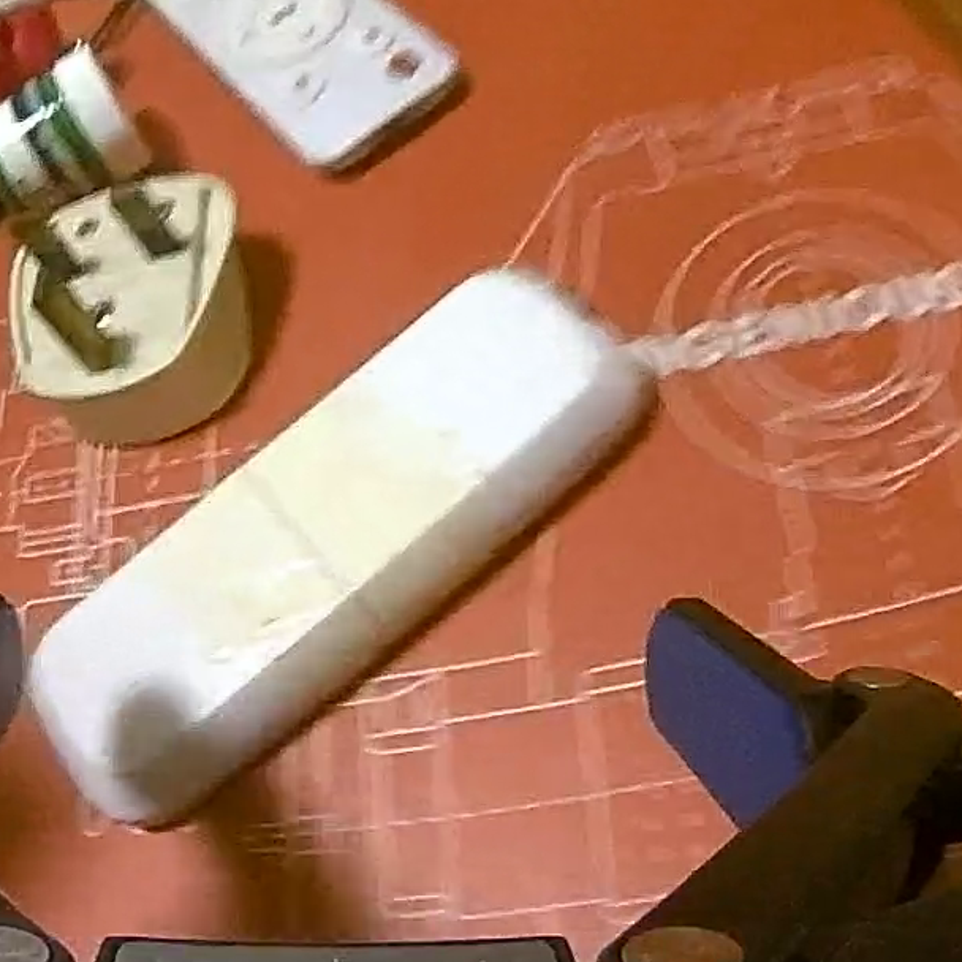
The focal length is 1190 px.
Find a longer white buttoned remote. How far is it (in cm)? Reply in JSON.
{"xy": [333, 62], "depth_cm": 25.9}
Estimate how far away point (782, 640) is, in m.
0.167
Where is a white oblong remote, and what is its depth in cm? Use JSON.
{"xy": [298, 576], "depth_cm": 18.3}
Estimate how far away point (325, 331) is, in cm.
23.0
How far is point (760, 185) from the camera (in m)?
0.215
